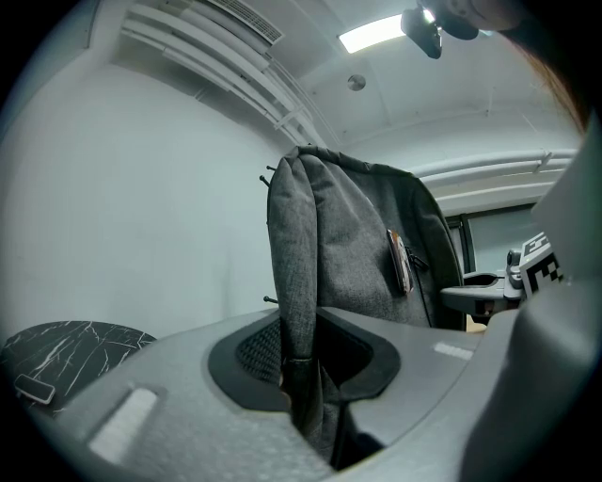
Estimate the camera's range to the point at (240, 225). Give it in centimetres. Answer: ~114.8 centimetres
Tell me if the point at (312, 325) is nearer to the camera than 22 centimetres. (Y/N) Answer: Y
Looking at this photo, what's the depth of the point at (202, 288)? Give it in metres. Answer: ~0.843 metres
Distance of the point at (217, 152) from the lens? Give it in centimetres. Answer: ~100.2 centimetres
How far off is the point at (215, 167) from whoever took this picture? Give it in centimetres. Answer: ~99.1 centimetres
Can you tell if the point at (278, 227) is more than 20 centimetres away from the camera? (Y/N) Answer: N
